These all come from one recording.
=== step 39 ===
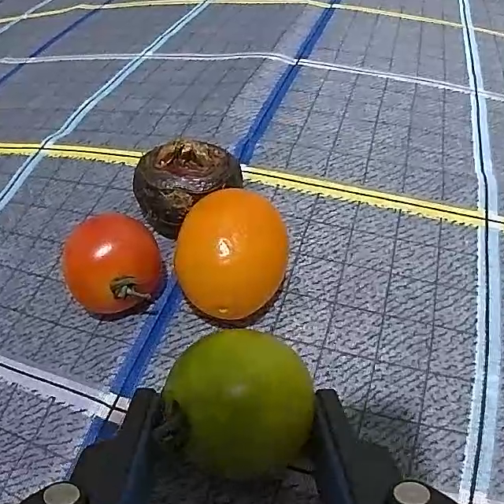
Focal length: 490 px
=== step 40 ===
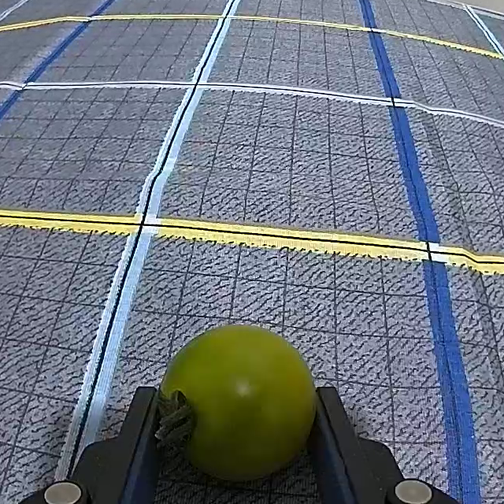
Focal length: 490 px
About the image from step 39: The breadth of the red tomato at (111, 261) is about 1.2 inches.
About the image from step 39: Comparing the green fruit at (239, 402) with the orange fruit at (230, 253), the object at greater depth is the orange fruit.
